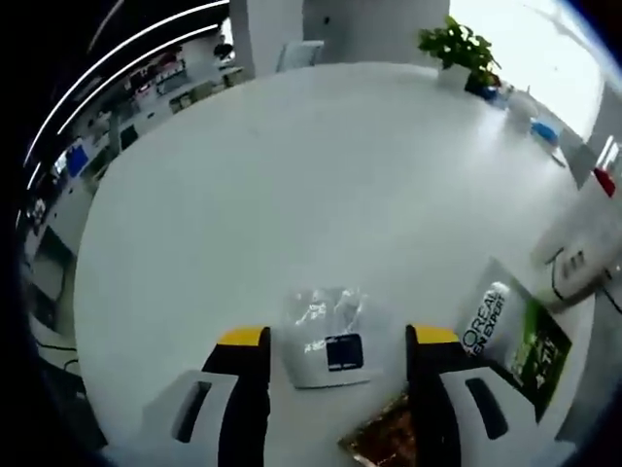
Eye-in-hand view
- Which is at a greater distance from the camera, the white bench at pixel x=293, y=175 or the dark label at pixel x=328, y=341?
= white bench
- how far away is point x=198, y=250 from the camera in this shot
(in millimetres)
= 158
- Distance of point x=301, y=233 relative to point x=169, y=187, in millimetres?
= 221
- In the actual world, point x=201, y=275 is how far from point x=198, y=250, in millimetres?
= 27
